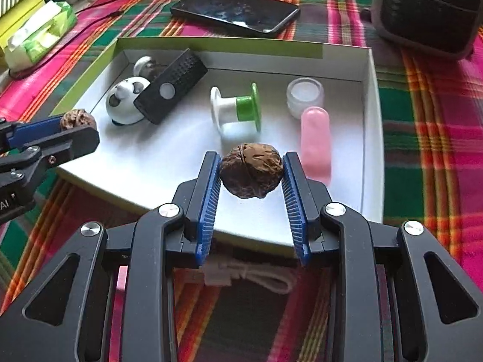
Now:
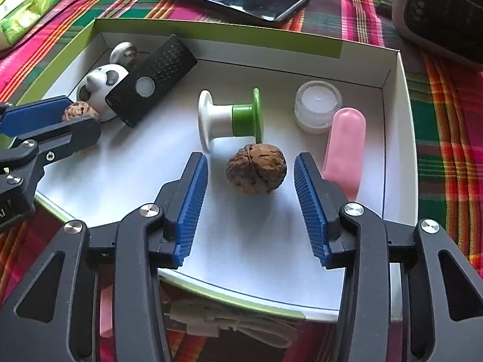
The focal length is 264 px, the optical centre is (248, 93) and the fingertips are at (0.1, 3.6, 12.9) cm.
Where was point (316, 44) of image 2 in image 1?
[302, 49]
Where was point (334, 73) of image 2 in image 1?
[318, 72]
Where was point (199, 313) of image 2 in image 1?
[214, 259]
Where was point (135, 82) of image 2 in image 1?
[159, 88]
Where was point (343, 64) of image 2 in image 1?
[325, 64]
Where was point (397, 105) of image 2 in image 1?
[369, 97]
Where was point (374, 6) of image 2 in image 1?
[358, 12]
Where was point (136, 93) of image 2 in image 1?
[160, 96]
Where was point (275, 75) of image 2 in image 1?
[271, 77]
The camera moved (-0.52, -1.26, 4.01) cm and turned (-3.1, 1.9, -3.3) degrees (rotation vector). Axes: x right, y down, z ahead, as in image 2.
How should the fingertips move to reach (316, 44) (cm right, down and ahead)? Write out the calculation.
Same point in image 1: (302, 49)
Lens distortion: small
Without the rotation = (302, 49) rotated by (3.1, -1.9, 3.3) degrees = (296, 37)
Shift in x = 296 − 316 = -20 px
Pixels from centre = 296 − 248 = 48 px
Depth = (focal length × move right − pixels from centre × move ahead) ÷ shift = (264 × (-0.52) − 48 × 4.01) ÷ (-20) = (-137.28 − 192.48) ÷ (-20) = -329.76 ÷ (-20) = 16.5 cm
Right of the camera ≈ 4.4 cm
Down from the camera ≈ -3.1 cm
From the fingertips = (right, down, depth) − fingertips = (4.4, -3.1, 16.5) − (0.1, 3.6, 12.9) = (4.3, -6.7, 3.6) cm
Between the fingers? no
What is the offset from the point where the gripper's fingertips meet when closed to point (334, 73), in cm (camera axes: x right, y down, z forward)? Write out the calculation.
Same point in image 1: (318, 72)
Lens distortion: small
Without the rotation = (318, 72) rotated by (3.1, -1.9, 3.3) degrees = (311, 62)
Shift in x = 311 − 334 = -23 px
Pixels from centre = 311 − 248 = 63 px
Depth = (focal length × move right − pixels from centre × move ahead) ÷ shift = (264 × (-0.52) − 63 × 4.01) ÷ (-23) = (-137.28 − 252.63) ÷ (-23) = -389.91 ÷ (-23) = 17.0 cm
Right of the camera ≈ 5.7 cm
Down from the camera ≈ -1.3 cm
From the fingertips = (right, down, depth) − fingertips = (5.7, -1.3, 17.0) − (0.1, 3.6, 12.9) = (5.6, -4.9, 4.1) cm
Between the fingers? no
